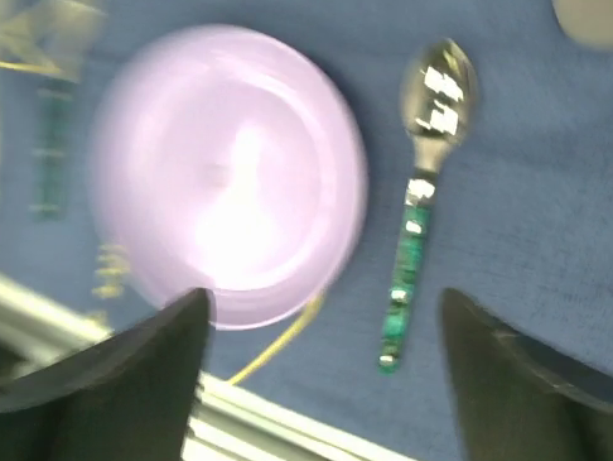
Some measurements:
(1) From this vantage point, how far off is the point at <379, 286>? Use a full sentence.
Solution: The point at <379, 286> appears at a camera distance of 34.5 cm.
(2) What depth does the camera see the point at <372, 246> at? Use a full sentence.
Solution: In this image, the depth of the point at <372, 246> is roughly 34.4 cm.
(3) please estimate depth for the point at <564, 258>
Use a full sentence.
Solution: The point at <564, 258> lies at roughly 29.7 cm from the camera.
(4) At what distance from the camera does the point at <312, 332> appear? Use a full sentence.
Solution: Measured from the camera, the point at <312, 332> is 36.6 cm away.
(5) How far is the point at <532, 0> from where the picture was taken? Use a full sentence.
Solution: The point at <532, 0> sits 29.8 cm from the camera.
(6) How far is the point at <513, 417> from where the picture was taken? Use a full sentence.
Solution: Looking through the camera, the point at <513, 417> is about 8.9 cm away.
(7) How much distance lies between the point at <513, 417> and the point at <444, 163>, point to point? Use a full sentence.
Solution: distance from the point at <513, 417> to the point at <444, 163> is roughly 25.3 cm
